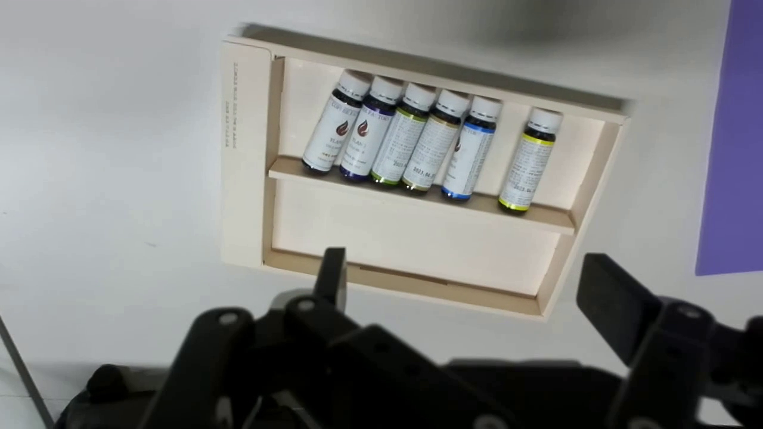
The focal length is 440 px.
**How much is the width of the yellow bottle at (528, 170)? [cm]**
The yellow bottle at (528, 170): about 2.5 centimeters.

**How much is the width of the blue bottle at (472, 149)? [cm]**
The blue bottle at (472, 149): about 2.3 centimeters.

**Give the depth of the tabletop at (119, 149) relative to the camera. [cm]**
It's roughly 36.1 centimeters from the lens.

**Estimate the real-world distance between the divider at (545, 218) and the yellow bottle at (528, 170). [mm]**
It's about 48 millimeters.

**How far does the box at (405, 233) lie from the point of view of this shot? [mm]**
It's roughly 375 millimeters from the lens.

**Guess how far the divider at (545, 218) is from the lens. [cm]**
The depth is 34.8 centimeters.

